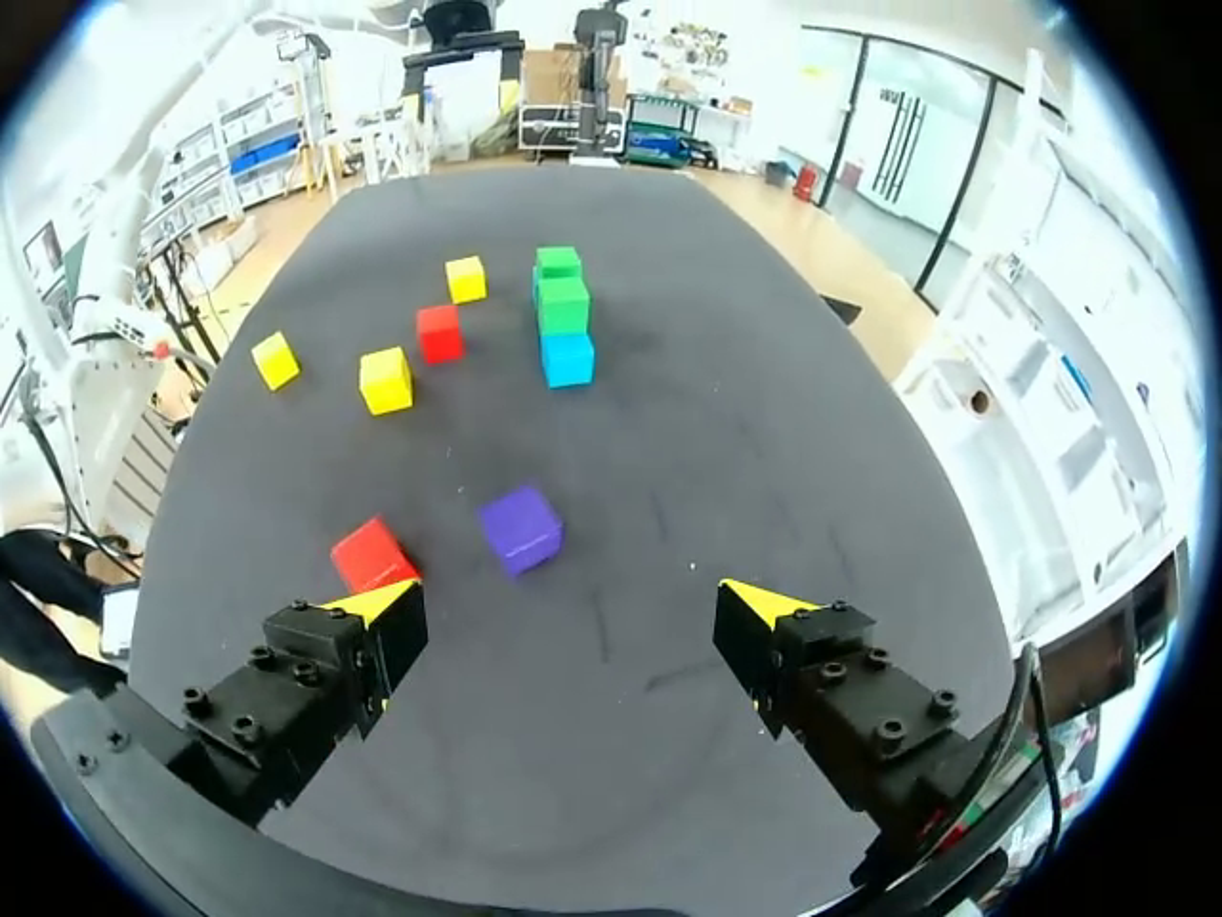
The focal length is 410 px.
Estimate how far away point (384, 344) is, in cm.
29.8
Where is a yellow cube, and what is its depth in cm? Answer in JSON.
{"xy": [384, 371], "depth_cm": 23.7}
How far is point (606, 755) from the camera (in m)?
0.14
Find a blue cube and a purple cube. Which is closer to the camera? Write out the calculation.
Blue cube: pixel (566, 352), depth ~ 25.9 cm
Purple cube: pixel (524, 530), depth ~ 18.1 cm
Depths: 18.1 < 25.9
Answer: purple cube
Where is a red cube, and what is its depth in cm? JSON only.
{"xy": [440, 329], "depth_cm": 26.7}
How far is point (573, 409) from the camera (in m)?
0.27
